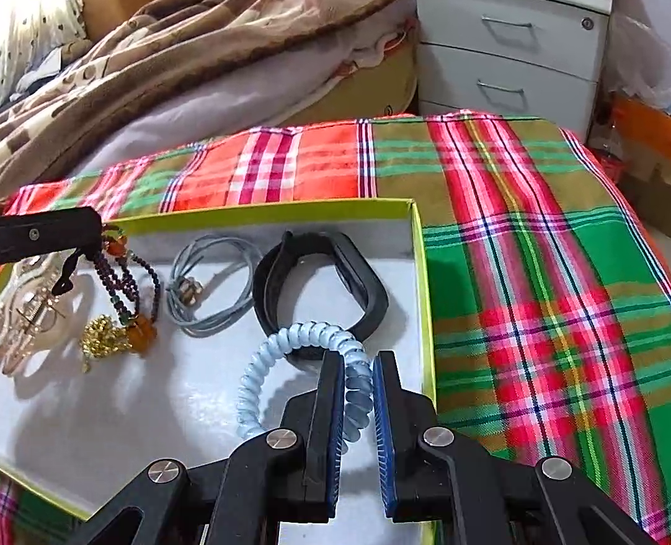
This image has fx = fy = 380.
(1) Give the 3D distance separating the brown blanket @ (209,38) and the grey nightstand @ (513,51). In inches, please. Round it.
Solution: 22 in.
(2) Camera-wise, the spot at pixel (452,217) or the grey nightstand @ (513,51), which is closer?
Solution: The spot at pixel (452,217).
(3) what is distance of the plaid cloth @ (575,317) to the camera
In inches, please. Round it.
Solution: 6 in.
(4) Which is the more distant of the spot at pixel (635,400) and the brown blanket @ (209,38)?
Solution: The brown blanket @ (209,38).
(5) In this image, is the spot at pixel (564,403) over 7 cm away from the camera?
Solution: Yes.
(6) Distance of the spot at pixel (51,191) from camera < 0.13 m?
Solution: No.
